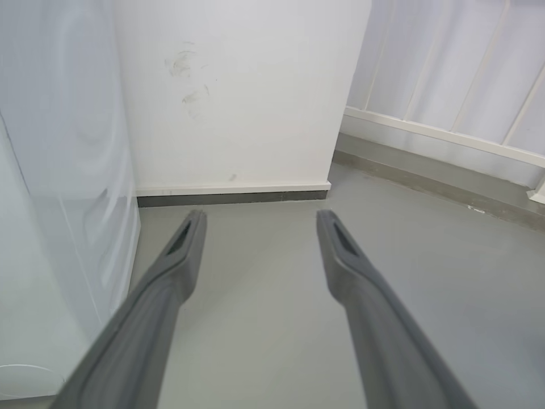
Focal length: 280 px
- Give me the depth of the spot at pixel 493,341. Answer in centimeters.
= 69.1
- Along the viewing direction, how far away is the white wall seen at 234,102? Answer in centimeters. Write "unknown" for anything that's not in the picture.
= 86.4
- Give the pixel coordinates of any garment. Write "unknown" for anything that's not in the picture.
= unknown
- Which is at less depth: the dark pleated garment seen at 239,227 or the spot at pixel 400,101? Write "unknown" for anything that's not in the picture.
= unknown
